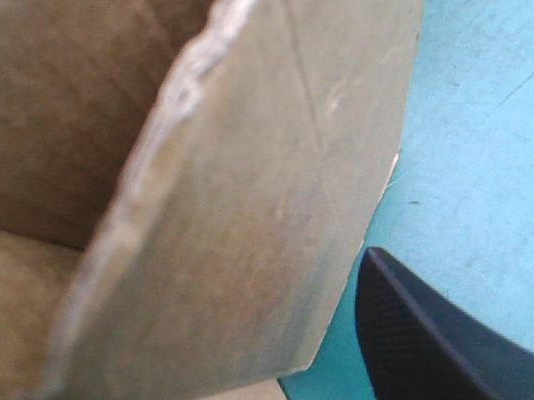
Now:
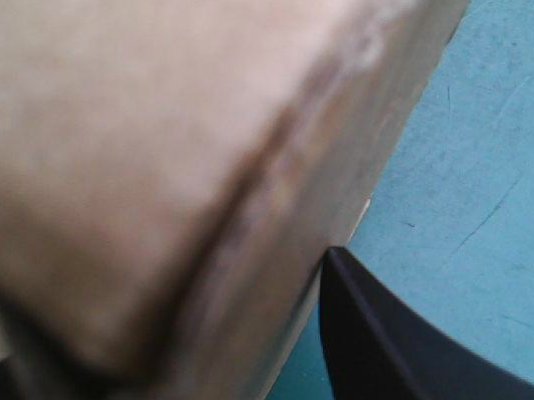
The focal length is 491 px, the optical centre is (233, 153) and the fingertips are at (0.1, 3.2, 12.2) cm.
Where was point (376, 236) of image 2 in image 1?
[421, 97]
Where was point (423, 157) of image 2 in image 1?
[472, 20]
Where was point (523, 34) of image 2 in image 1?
out of view
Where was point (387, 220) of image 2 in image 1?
[432, 81]
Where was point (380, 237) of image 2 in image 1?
[425, 97]
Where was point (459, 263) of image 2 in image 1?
[504, 115]
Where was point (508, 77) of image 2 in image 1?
out of view
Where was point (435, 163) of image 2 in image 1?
[484, 24]
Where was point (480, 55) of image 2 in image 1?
out of view
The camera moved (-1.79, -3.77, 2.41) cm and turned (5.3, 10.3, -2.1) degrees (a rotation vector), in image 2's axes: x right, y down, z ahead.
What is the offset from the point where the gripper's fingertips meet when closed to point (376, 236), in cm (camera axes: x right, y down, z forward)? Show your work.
Same point in image 1: (421, 97)
Lens distortion: small
Without the rotation = (421, 97) rotated by (-5.3, -10.3, 2.1) degrees = (326, 149)
Shift in y = 149 − 236 = -87 px
Pixels from centre = 149 − 153 = -4 px
Depth = (focal length × move down − pixels from centre × move ahead) / shift = (491 × (-3.77) − (-4) × 2.41) / (-87) = (-1851.07 − (-9.64)) / (-87) = -1841.43 / (-87) = 21.2 cm
Right of the camera = (x − centre x) × depth / focal length = (376 − 233) × 21.2 / 491 = 6.2 cm
Down from the camera = (y − centre y) × depth / focal length = (236 − 153) × 21.2 / 491 = 3.6 cm
Offset = (right, down, depth) − fingertips = (6.2, 3.6, 21.2) − (0.1, 3.2, 12.2) = (6.1, 0.4, 9.0) cm
Is that point where the fingertips would close? no
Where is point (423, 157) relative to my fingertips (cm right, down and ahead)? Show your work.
Same point in image 1: (472, 20)
Lens distortion: small
Without the rotation = (472, 20) rotated by (-5.3, -10.3, 2.1) degrees = (371, 81)
Shift in y = 81 − 157 = -76 px
Pixels from centre = 81 − 153 = -72 px
Depth = (focal length × move down − pixels from centre × move ahead) / shift = (491 × (-3.77) − (-72) × 2.41) / (-76) = (-1851.07 − (-173.52)) / (-76) = -1677.55 / (-76) = 22.1 cm
Right of the camera = (x − centre x) × depth / focal length = (423 − 233) × 22.1 / 491 = 8.6 cm
Down from the camera = (y − centre y) × depth / focal length = (157 − 153) × 22.1 / 491 = 0.2 cm
Offset = (right, down, depth) − fingertips = (8.6, 0.2, 22.1) − (0.1, 3.2, 12.2) = (8.5, -3.0, 9.9) cm
Is that point where the fingertips would close? no
